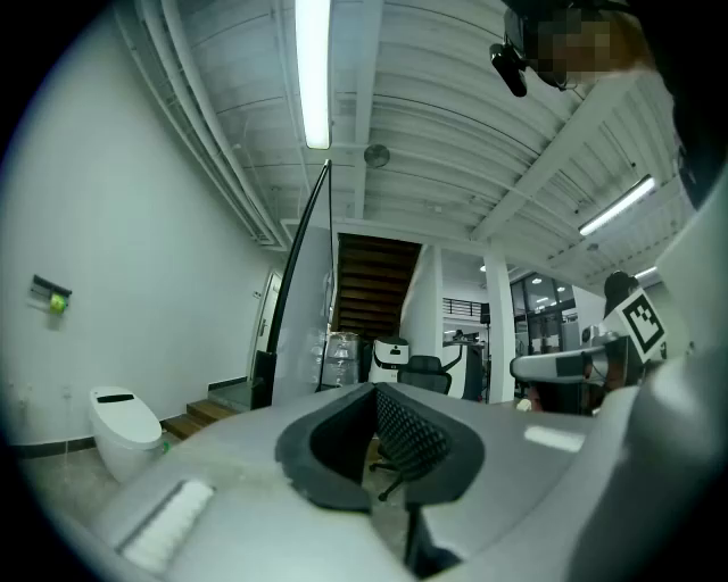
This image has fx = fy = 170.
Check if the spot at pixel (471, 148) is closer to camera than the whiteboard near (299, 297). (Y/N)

N.

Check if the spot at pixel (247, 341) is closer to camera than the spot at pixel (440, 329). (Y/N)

N.

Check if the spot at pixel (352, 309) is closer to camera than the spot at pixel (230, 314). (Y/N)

N.

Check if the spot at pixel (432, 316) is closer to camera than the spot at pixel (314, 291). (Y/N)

N.

